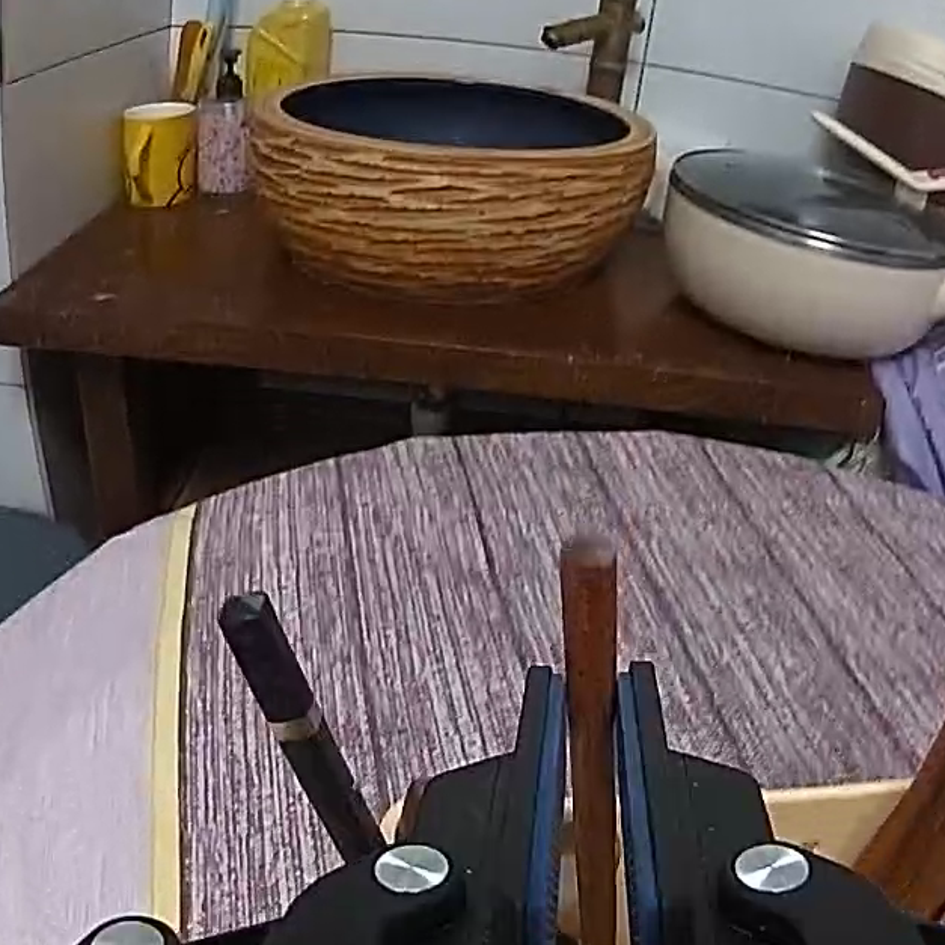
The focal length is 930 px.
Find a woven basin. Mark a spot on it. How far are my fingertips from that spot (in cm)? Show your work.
Where the fingertips would meet: at (593, 694), depth ≈ 13.1 cm
Woven basin: at (433, 189), depth ≈ 68.7 cm
Forward = object depth − fingertip depth = 68.7 − 13.1 = 55.6 cm
Right of the fingertips ≈ -12.4 cm
Down from the fingertips ≈ -23.8 cm
Distance = √(forward² + right² + down²) = √(55.6² + (-12.4)² + (-23.8)²) = 61.7 cm
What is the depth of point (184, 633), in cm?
40.1
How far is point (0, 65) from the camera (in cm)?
62.6
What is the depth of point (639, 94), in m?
1.067
